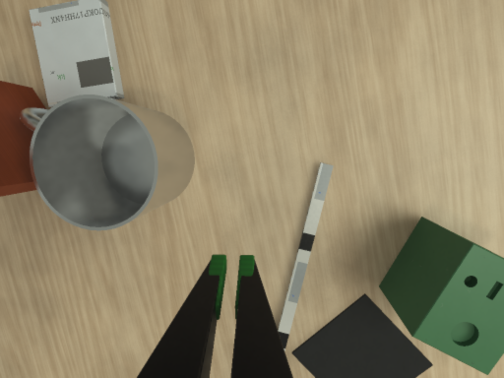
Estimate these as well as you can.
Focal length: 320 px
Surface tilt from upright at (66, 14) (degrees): 90 degrees
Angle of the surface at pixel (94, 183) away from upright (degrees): 0 degrees
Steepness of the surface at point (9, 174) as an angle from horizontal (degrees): 90 degrees
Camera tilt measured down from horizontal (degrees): 80 degrees
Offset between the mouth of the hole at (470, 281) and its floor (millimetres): 7 millimeters
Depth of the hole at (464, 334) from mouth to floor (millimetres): 5 millimeters
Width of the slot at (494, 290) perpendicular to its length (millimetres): 5 millimeters
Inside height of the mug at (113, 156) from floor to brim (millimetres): 77 millimeters
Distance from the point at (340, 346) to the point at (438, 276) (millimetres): 122 millimeters
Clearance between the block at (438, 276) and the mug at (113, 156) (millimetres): 188 millimeters
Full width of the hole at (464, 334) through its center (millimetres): 17 millimeters
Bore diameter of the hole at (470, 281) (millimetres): 8 millimeters
